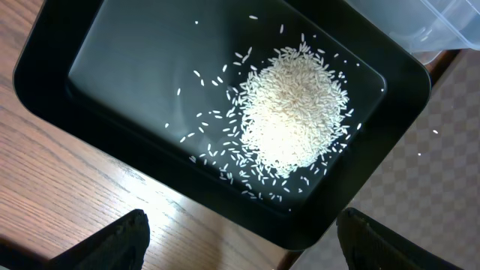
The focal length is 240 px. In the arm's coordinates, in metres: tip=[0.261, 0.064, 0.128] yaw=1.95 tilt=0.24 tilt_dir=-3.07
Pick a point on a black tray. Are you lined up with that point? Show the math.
Black tray: at (102, 94)
Going straight down, the gripper lands at: (230, 139)
Offset right in the picture ≈ -0.111 m
Offset up in the picture ≈ 0.041 m
Picture right, in the arm's axes = (cos(yaw), sin(yaw)) = (cos(1.95), sin(1.95)) = (-0.370, 0.929)
Picture up, in the arm's axes = (-sin(yaw), cos(yaw)) = (-0.929, -0.370)
Move = offset right * picture right + offset up * picture up = -0.111 * (-0.370, 0.929) + 0.041 * (-0.929, -0.370) = (0.003, -0.118) m
Target = tip + move = (0.261, 0.064) + (0.003, -0.118) = (0.264, -0.054) m
Length of the move = sqrt(0.003^2 + (-0.118)^2) = 0.118 m
Lined up (within 0.02 m)? 0.118 >= 0.02, so no
